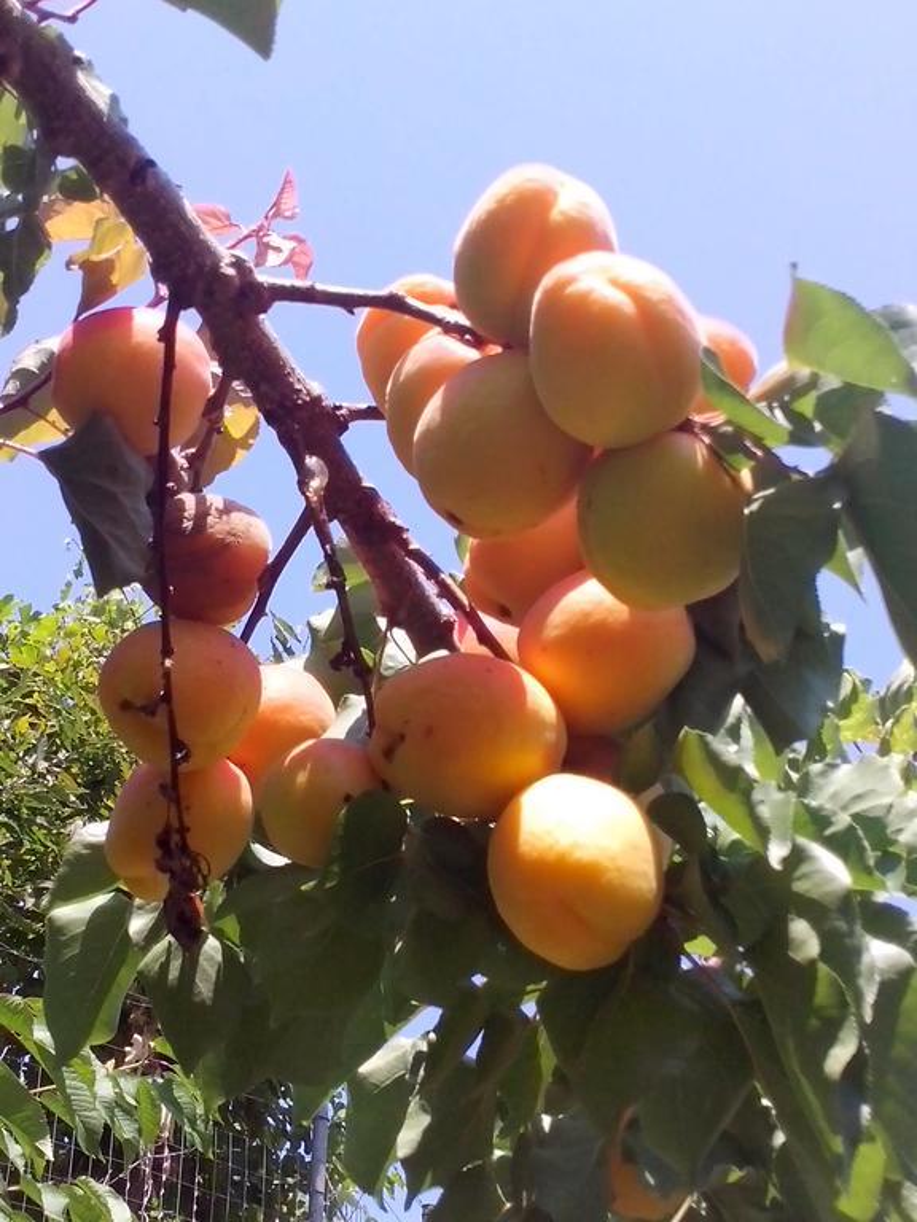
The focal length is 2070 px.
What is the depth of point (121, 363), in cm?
61.6
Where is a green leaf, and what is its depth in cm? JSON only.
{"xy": [785, 559], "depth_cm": 51.1}
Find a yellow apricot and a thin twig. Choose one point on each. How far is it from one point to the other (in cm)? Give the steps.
Yellow apricot: at (575, 871), depth ≈ 51.4 cm
Thin twig: at (371, 303), depth ≈ 61.5 cm
Gap across the image ≈ 16.5 cm
Depth gap = 61.5 - 51.4 = 10.1 cm
Distance = √(gap across the image² + depth gap²) = √(16.5² + 10.1²) = 19.3 cm
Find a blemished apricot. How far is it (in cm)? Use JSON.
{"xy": [465, 734], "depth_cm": 54.4}
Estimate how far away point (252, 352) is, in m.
0.62
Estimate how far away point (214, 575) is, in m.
0.62
